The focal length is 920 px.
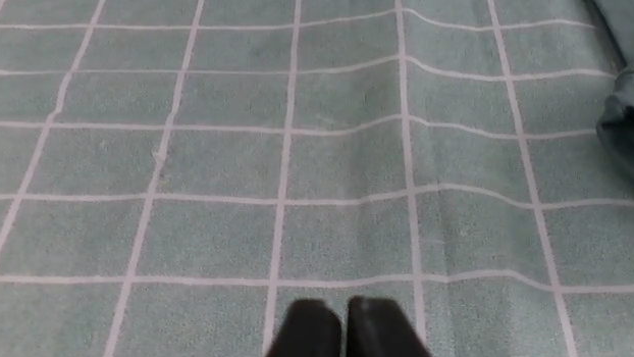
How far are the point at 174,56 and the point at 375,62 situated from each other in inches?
3.51

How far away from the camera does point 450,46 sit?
1.333 ft

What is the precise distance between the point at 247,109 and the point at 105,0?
0.117 meters

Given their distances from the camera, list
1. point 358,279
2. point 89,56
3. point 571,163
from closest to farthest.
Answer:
point 358,279
point 571,163
point 89,56

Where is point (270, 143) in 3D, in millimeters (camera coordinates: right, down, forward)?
(-18, -14, 357)

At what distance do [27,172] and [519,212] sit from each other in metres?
0.181

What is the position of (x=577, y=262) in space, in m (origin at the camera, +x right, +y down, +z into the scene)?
(0.087, 0.028, 0.308)

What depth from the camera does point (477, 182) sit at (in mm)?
334

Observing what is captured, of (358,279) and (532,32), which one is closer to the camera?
(358,279)

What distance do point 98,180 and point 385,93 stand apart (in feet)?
0.387

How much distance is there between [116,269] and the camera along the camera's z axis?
1.008 feet

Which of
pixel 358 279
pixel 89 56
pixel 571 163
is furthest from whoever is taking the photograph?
pixel 89 56

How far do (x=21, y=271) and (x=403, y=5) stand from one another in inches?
8.29

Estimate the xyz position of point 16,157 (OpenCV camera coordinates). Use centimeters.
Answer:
(-11.4, -0.8, 35.1)

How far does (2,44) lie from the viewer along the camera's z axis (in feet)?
1.350

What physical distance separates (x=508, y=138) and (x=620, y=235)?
0.205 feet

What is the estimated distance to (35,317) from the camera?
293mm

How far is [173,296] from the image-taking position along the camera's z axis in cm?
29.8

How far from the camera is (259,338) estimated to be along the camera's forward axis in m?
0.285

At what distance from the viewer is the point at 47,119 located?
36.9 cm

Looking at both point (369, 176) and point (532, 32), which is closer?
point (369, 176)

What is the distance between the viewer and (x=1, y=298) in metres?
0.299

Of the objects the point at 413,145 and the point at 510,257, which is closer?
the point at 510,257
